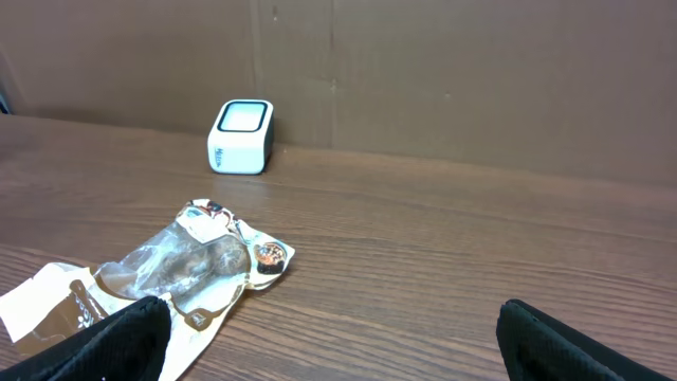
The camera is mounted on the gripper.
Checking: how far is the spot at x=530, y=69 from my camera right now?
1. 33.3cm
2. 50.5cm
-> 2. 50.5cm
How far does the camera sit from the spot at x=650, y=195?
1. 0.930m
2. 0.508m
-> 2. 0.508m
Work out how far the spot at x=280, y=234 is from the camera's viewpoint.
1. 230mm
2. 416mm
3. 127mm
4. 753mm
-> 2. 416mm
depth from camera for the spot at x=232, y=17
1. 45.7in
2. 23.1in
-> 2. 23.1in
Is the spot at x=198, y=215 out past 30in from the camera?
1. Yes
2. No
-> 2. No
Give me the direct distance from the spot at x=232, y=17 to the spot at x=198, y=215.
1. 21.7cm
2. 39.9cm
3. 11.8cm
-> 2. 39.9cm
